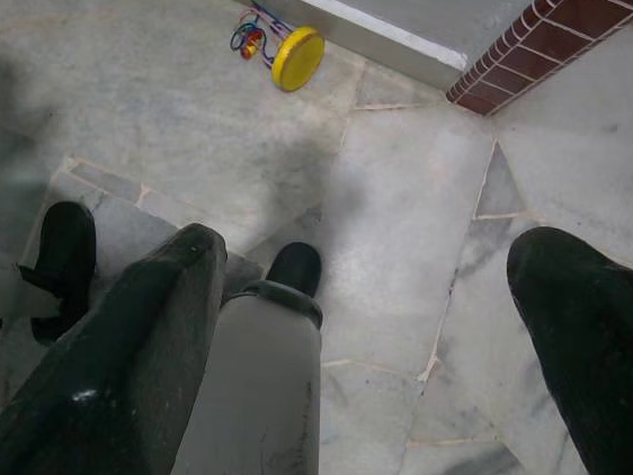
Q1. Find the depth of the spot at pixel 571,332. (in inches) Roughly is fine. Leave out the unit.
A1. 3

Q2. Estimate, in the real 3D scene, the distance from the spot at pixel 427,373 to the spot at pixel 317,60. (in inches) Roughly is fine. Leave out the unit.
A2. 18

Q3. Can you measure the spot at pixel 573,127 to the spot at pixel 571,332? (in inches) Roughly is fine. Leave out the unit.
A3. 25

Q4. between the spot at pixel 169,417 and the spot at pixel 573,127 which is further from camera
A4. spot at pixel 573,127

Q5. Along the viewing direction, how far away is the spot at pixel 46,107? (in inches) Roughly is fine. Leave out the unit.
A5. 25

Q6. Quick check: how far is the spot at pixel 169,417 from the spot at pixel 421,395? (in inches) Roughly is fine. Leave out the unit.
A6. 24

